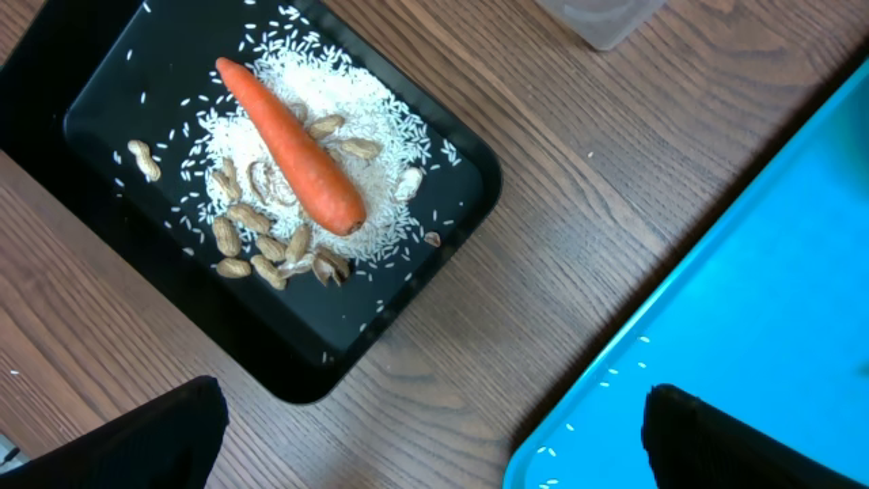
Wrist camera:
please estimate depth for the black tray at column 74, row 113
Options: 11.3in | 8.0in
11.3in
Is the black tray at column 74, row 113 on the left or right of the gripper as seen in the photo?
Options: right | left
left
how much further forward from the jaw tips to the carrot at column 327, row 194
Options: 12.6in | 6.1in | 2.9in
6.1in
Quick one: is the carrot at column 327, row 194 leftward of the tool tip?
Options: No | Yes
Yes
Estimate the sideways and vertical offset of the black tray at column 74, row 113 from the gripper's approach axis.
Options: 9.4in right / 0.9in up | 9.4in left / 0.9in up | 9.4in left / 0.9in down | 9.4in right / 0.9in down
9.4in left / 0.9in up
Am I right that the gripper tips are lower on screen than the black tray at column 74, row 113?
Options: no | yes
yes
